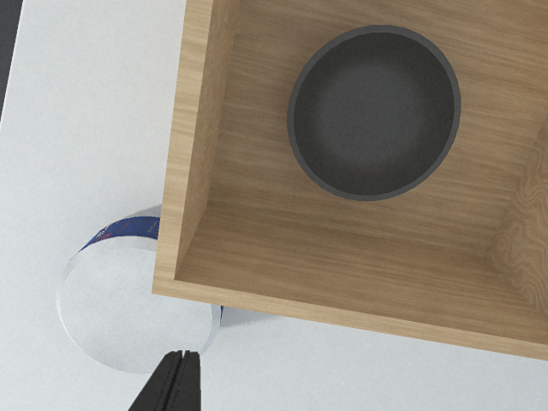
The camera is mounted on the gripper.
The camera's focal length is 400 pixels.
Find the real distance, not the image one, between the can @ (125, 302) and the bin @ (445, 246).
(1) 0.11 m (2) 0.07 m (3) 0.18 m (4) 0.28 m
3

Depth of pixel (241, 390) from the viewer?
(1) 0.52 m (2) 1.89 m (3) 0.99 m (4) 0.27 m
4

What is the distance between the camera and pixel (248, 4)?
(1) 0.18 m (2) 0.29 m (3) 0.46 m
1

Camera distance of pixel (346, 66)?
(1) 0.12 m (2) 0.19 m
2

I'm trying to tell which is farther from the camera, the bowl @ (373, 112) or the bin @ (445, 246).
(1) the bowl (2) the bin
2

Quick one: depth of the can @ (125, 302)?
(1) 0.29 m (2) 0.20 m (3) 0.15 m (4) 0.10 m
2

